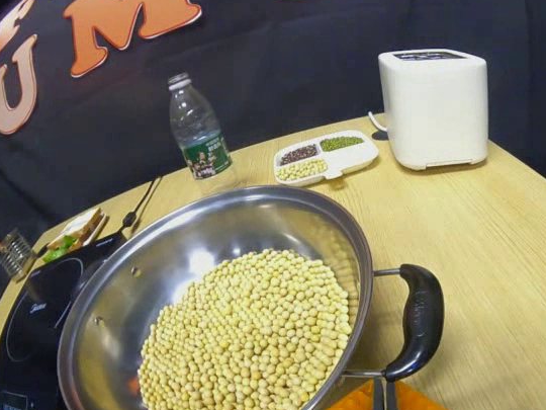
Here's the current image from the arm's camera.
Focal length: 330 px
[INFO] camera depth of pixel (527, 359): 131 mm
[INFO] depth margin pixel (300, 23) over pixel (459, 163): 282 mm
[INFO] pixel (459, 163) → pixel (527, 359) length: 279 mm
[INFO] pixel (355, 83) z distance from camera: 675 mm
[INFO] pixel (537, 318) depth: 152 mm
